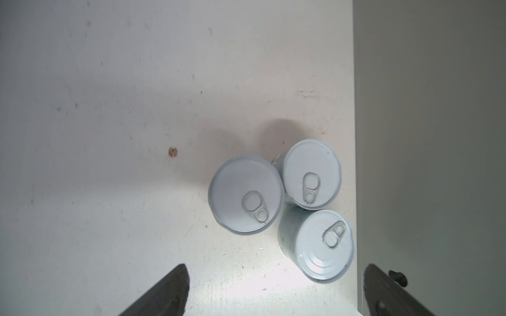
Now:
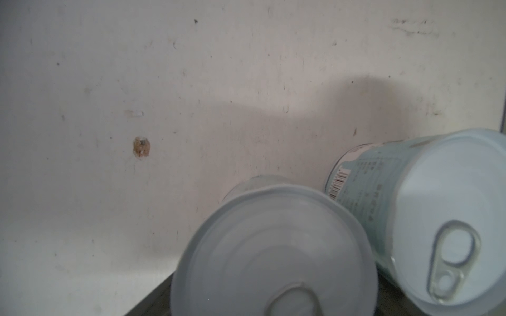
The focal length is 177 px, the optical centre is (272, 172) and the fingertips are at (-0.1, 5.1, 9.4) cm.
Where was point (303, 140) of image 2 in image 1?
[257, 147]
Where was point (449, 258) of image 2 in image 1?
[310, 187]
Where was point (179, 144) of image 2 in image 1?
[193, 150]
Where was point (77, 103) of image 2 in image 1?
[140, 131]
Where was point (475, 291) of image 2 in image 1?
[323, 200]
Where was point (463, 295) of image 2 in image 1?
[318, 202]
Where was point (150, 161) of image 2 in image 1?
[177, 159]
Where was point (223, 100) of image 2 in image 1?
[216, 128]
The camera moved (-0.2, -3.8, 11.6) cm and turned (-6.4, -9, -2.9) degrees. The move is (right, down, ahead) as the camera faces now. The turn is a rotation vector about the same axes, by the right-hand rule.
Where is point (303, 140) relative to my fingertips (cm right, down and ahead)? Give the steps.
Match in image 1: (257, 147)
Lens distortion: small
With the camera's turn undone = (257, 147) rotated by (6.4, 9, 2.9) degrees = (287, 126)
Parallax in x = 287 − 303 = -16 px
Pixels from centre = 287 − 272 = 15 px
Depth = (focal length × move right − pixels from centre × move ahead) / parallax = (177 × (-0.2) − 15 × 11.6) / (-16) = (-35.4 − 174) / (-16) = -209.4 / (-16) = 13.1 cm
Right of the camera ≈ 2.3 cm
Down from the camera ≈ -2.2 cm
From the fingertips = (right, down, depth) − fingertips = (2.3, -2.2, 13.1) − (-0.1, 5.1, 9.4) = (2.4, -7.3, 3.7) cm
If I closed now, would that point be between the fingertips? no
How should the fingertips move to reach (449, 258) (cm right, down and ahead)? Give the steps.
Match in image 1: (310, 187)
Lens distortion: small
With the camera's turn undone = (310, 187) rotated by (6.4, 9, 2.9) degrees = (340, 170)
Parallax in x = 340 − 449 = -109 px
Pixels from centre = 340 − 272 = 68 px
Depth = (focal length × move right − pixels from centre × move ahead) / parallax = (177 × (-0.2) − 68 × 11.6) / (-109) = (-35.4 − 788.8) / (-109) = -824.2 / (-109) = 7.6 cm
Right of the camera ≈ 7.6 cm
Down from the camera ≈ 3.4 cm
From the fingertips = (right, down, depth) − fingertips = (7.6, 3.4, 7.6) − (-0.1, 5.1, 9.4) = (7.7, -1.7, -1.8) cm
If I closed now, would that point be between the fingertips? no
